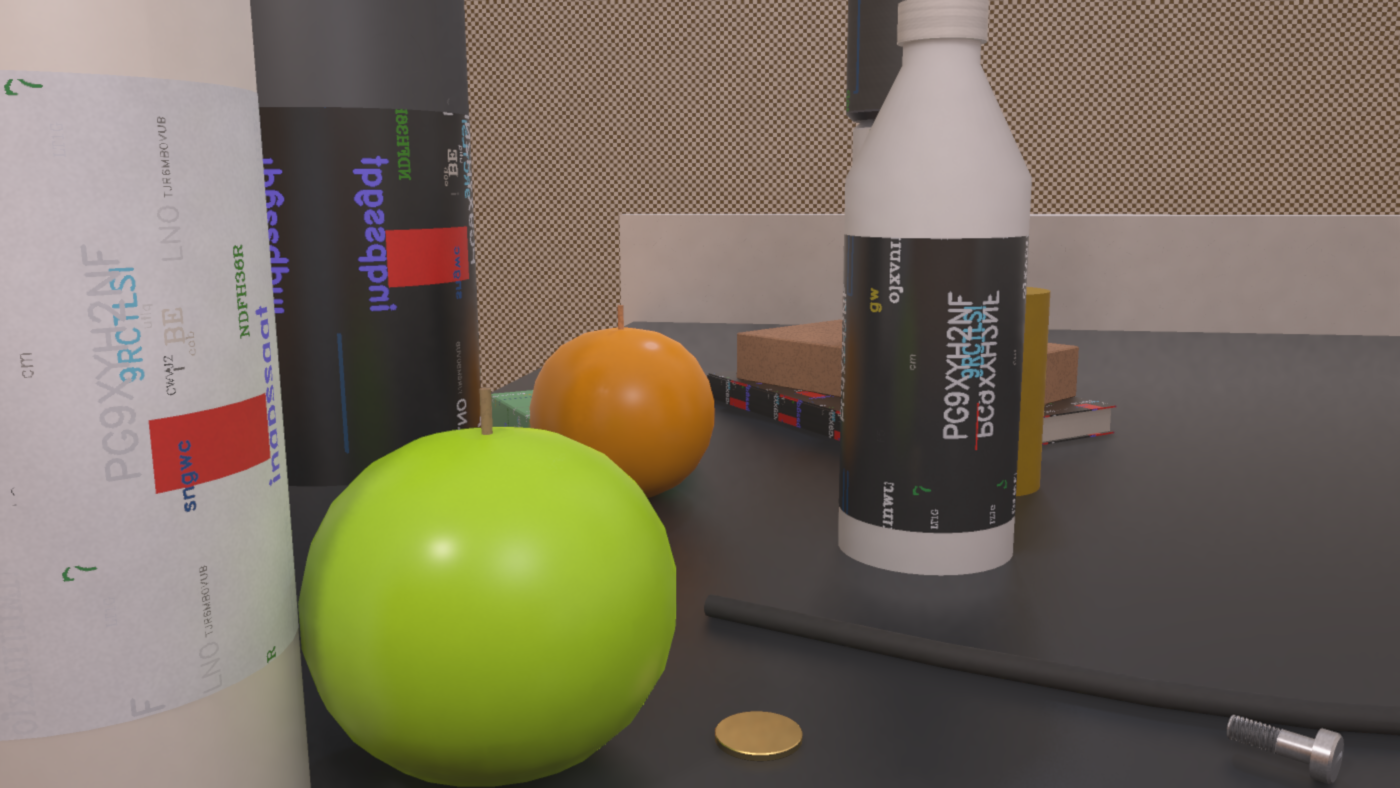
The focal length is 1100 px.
| d(the bottle seen at [934, 310], the coin seen at [758, 736]) | 15.9 centimeters |
| the bolt seen at [1293, 746] vs the spot at pixel [300, 142] closest | the bolt seen at [1293, 746] |
| measured depth of the coin seen at [758, 736] | 26.4 centimeters |
| farther from viewpoint the spot at pixel [17, 560] vs the spot at pixel [461, 388] | the spot at pixel [461, 388] |
